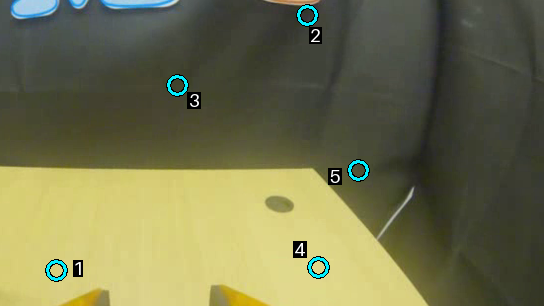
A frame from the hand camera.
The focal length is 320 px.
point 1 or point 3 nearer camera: Point 1
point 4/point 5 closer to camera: Point 4
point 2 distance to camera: 56.2 cm
